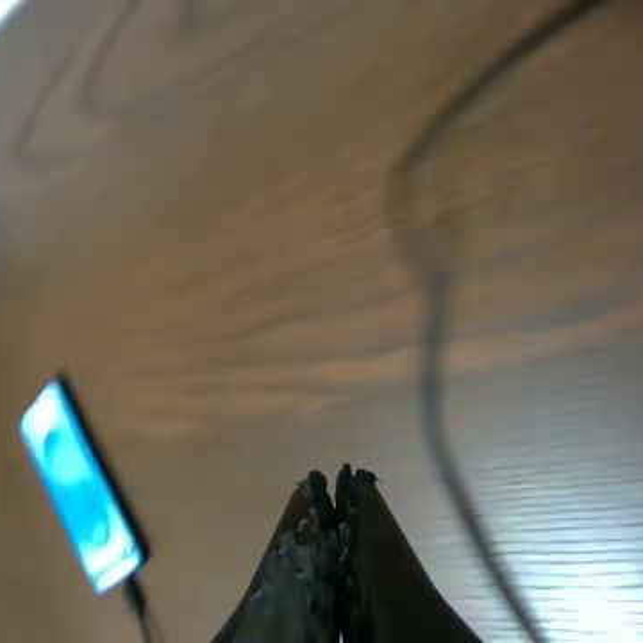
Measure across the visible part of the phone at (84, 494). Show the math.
Actual span ~ 15.6 cm
Edge pixels: (39, 396), (123, 577)
Span in pixels = sqrt((123 - 39)**2 + (577 - 396)**2) = 200 px
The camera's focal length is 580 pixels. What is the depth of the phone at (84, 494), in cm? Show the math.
Distance from the camera = focal length * actual span / span in pixels = 580 * 15.6 / 200 = 45.2 cm
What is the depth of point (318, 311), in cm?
32.0
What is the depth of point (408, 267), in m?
0.289
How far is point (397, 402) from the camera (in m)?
0.300
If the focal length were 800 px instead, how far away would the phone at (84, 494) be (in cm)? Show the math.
Distance from the camera = focal length * actual span / span in pixels = 800 * 15.6 / 200 = 62.4 cm
